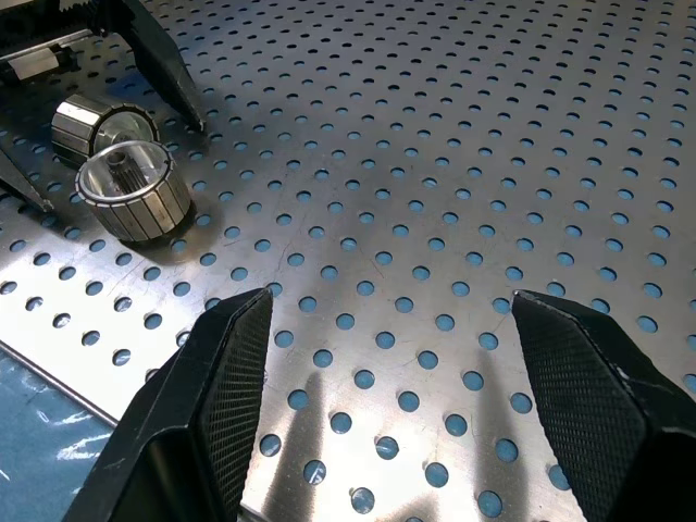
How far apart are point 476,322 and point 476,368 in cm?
1.7

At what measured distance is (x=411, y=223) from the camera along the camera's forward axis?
0.18 meters

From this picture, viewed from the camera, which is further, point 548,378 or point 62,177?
point 62,177

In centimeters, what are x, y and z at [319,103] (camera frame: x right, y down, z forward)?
(-1.3, -8.9, 23.4)

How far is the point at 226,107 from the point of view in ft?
0.76

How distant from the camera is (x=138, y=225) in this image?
167 millimetres

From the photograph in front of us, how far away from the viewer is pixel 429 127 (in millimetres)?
216

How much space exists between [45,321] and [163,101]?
0.14 metres

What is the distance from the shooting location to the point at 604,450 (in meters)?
0.07

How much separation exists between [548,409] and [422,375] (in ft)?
0.19

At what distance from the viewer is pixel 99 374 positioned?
0.14 m

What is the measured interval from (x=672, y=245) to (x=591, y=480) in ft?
0.46

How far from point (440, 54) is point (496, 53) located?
0.03m

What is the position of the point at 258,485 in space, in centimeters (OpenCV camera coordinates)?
(-2.4, 6.3, 12.2)

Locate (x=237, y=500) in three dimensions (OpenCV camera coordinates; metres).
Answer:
(-0.018, 0.041, 0.074)

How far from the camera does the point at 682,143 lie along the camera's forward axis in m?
0.20

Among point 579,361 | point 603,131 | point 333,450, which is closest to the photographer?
point 579,361

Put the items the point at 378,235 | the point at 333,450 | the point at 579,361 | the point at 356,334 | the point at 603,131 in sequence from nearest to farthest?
the point at 579,361, the point at 333,450, the point at 356,334, the point at 378,235, the point at 603,131

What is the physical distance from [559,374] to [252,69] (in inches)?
9.44

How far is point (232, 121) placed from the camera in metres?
0.23

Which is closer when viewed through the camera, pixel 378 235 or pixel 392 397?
pixel 392 397

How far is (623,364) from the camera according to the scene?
0.221 feet

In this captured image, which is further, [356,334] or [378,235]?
[378,235]
